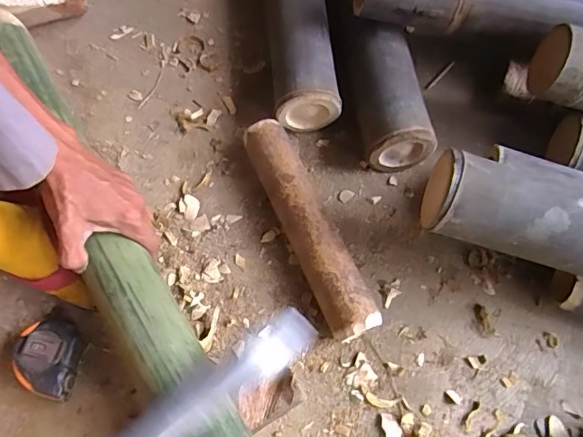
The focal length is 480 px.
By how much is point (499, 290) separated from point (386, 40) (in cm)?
31.2

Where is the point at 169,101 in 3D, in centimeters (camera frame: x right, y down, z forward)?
(-15.6, -14.9, 61.0)

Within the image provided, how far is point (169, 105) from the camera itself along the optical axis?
608 mm

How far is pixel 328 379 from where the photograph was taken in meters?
0.484

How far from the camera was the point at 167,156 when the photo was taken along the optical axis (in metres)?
0.580

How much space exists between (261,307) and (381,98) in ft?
0.870

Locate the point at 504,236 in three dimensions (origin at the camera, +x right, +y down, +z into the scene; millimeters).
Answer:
(190, 16, 429)

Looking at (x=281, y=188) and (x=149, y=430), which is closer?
(x=149, y=430)

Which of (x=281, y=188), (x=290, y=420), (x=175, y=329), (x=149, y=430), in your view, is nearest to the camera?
(x=149, y=430)

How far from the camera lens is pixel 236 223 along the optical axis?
54.7cm

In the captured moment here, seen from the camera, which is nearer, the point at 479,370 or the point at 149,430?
the point at 149,430

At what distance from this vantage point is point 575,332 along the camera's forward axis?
506mm

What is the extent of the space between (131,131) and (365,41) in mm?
307

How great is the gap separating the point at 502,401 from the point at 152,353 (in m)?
0.345

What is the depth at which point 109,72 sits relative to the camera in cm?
62.8

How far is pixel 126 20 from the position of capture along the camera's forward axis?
2.177 ft

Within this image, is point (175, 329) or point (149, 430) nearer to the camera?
point (149, 430)

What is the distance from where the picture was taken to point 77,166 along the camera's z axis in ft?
1.357

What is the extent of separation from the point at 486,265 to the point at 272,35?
38.4cm

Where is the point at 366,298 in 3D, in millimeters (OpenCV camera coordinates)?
(73, 79, 468)

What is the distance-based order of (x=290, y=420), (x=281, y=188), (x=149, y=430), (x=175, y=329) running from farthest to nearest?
(x=281, y=188), (x=290, y=420), (x=175, y=329), (x=149, y=430)

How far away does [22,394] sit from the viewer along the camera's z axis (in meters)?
0.462

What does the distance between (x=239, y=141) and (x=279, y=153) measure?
8.3cm
